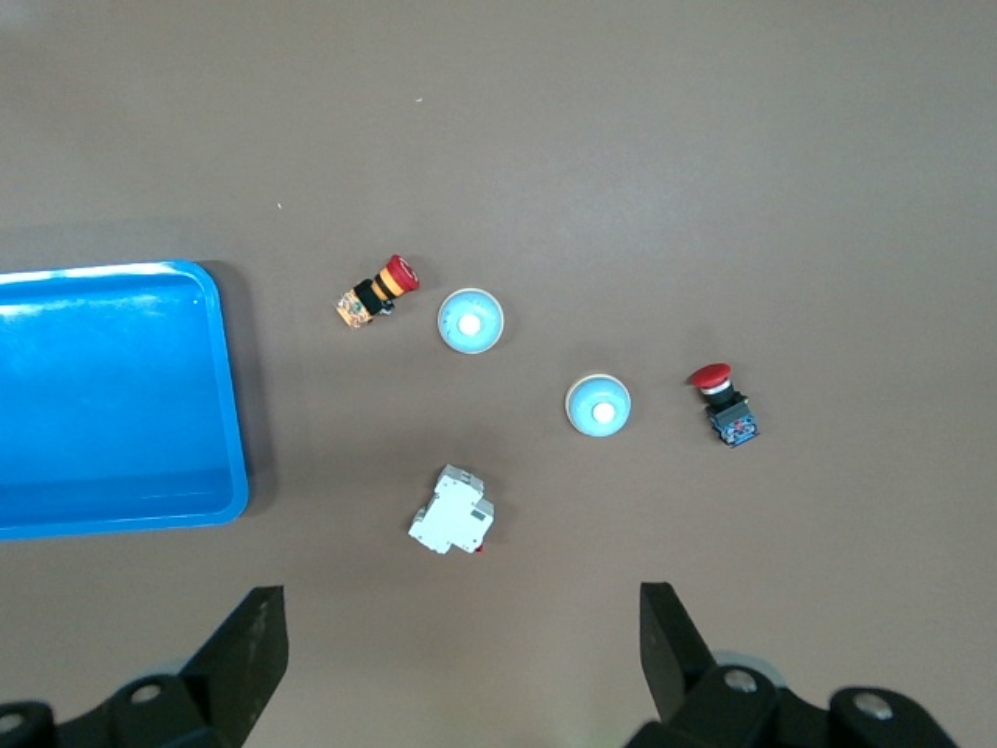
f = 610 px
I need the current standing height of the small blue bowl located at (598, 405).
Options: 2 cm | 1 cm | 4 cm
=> 4 cm
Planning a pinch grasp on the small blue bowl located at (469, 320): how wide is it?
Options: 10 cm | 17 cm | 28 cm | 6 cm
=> 6 cm
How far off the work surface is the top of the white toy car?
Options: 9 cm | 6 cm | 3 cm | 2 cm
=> 3 cm
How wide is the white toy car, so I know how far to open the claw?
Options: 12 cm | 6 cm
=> 6 cm
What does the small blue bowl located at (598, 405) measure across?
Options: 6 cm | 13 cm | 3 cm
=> 6 cm
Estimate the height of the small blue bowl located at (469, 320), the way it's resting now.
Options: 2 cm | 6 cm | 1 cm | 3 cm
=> 3 cm
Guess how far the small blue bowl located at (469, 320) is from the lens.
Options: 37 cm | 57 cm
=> 57 cm
